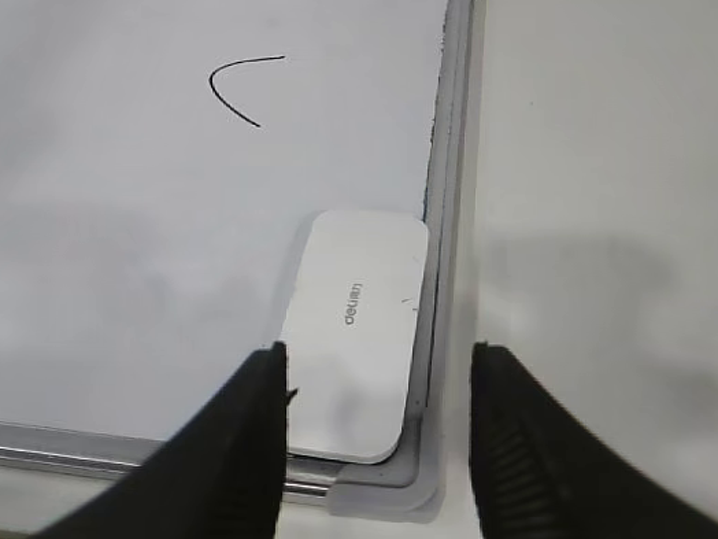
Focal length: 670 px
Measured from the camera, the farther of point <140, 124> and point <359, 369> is point <140, 124>.
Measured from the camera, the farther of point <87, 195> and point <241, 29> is point <241, 29>.
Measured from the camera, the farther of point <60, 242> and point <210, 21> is point <210, 21>.
